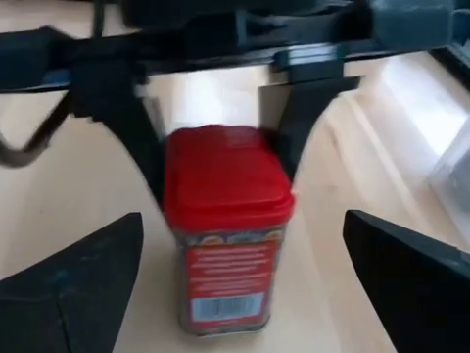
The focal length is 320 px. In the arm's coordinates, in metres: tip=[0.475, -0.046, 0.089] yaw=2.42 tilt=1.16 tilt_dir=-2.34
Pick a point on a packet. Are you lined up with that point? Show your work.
Packet: pixel (226, 230)
Spot straight below the gripper: (234, 258)
Error right in the picture ≈ -0.005 m
Error up in the picture ≈ 0.004 m
Picture right, in the arm's axes = (cos(yaw), sin(yaw)) = (cos(2.42), sin(2.42)) = (-0.751, 0.661)
Picture up, in the arm's axes = (-sin(yaw), cos(yaw)) = (-0.661, -0.751)
Move = error right · picture right + error up · picture up = -0.005 · (-0.751, 0.661) + 0.004 · (-0.661, -0.751) = (0.001, -0.006) m
New position = tip + move = (0.475, -0.046) + (0.001, -0.006) = (0.476, -0.052) m
Length of the move = √(0.001² + (-0.006)²) = 0.006 m
Lined up (within 0.02 m)? 0.006 < 0.02, so yes
